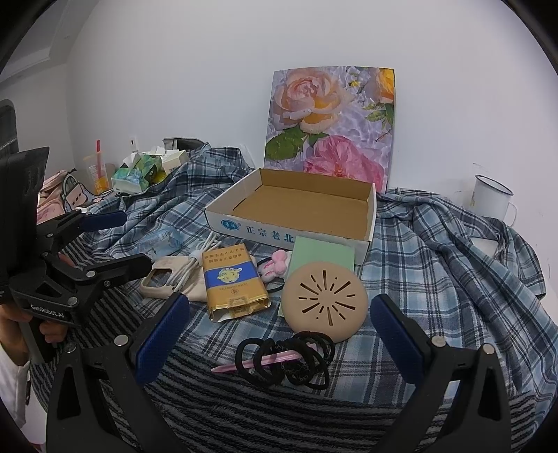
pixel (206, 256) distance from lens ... 22.9 centimetres
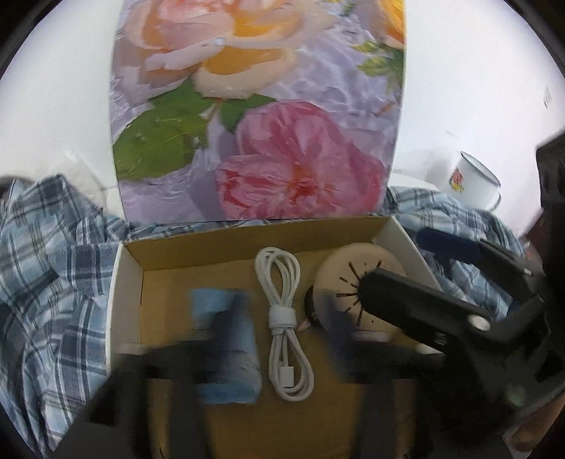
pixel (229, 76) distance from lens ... 14.2 centimetres
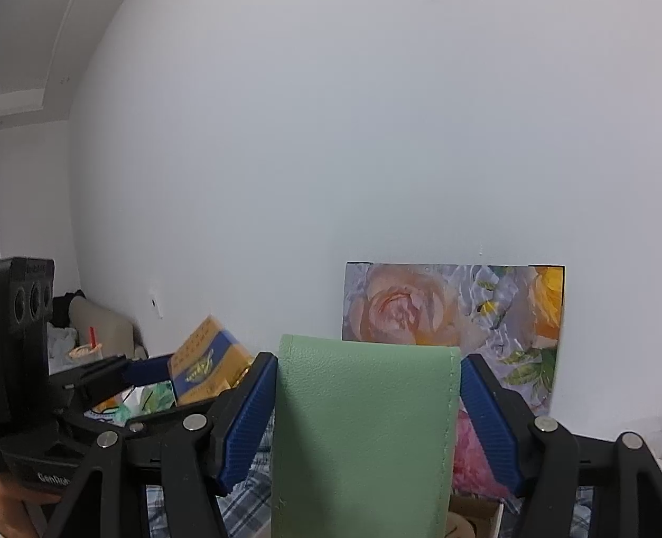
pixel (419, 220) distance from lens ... 42.4 centimetres
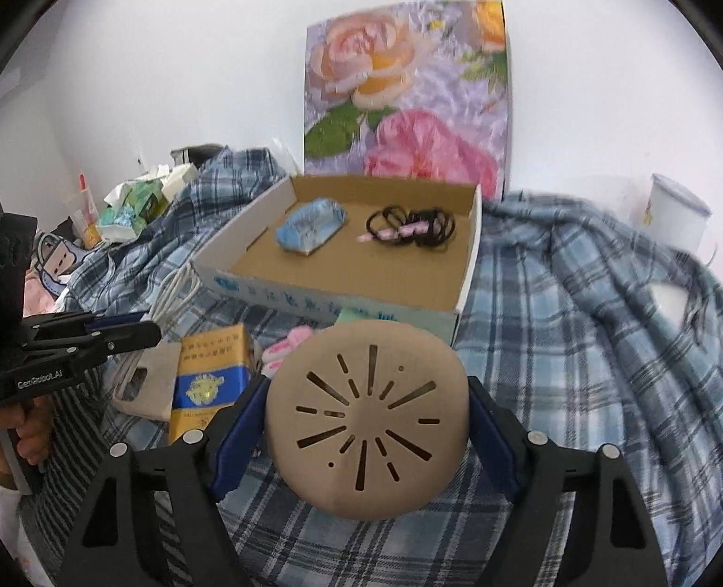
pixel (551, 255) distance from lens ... 21.5 centimetres
